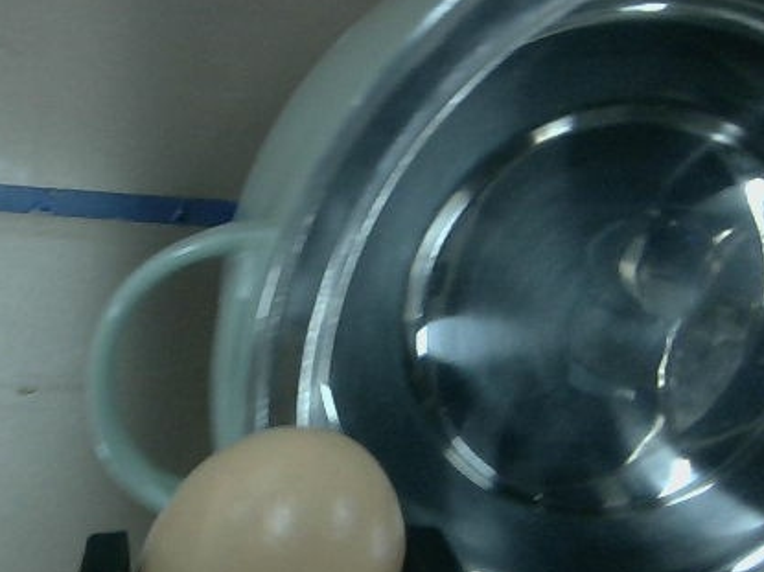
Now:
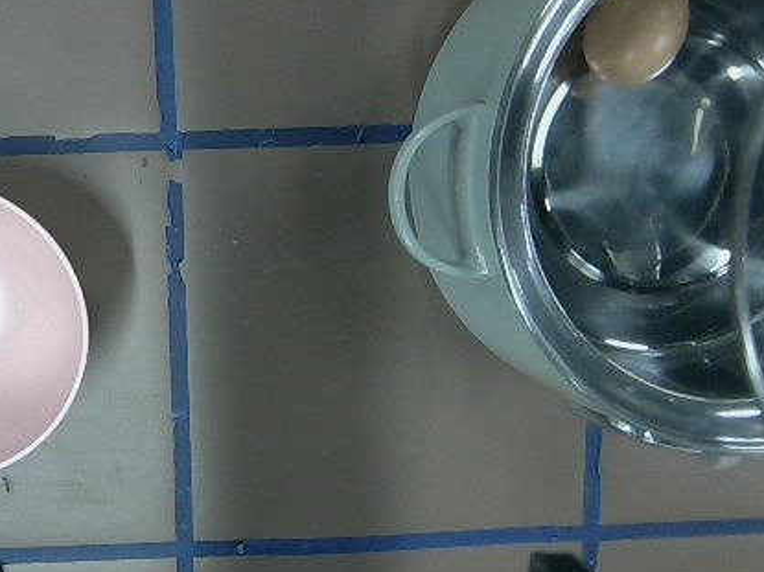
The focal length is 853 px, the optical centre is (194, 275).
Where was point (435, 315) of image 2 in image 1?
hidden
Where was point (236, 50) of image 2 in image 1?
[4, 72]
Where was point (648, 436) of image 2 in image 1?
out of view
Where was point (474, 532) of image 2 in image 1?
out of view
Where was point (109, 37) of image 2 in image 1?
out of view
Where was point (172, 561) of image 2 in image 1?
out of view
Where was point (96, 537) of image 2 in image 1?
out of view
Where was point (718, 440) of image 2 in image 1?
out of view
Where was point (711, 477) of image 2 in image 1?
out of view
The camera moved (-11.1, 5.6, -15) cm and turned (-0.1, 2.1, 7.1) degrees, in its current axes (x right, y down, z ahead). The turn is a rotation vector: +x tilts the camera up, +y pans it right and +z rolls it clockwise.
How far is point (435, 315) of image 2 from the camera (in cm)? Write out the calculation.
Same point in image 1: hidden, so can't triangulate
Depth by eye ≈ 48.1 cm
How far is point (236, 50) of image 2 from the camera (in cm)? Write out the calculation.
Same point in image 1: (4, 72)
Lens distortion: small
With the camera's turn undone = (4, 72) rotated by (0.1, -2.1, -7.1) degrees = (-53, 96)
Shift in x = -53 − 236 = -289 px
Pixels from centre = -53 − 194 = -247 px
Depth = (focal length × move right − pixels from centre × move ahead) / shift = (853 × (-11.1) − (-247) × (-15)) / (-289) = (-9468.3 − 3705) / (-289) = -13173.3 / (-289) = 45.6 cm
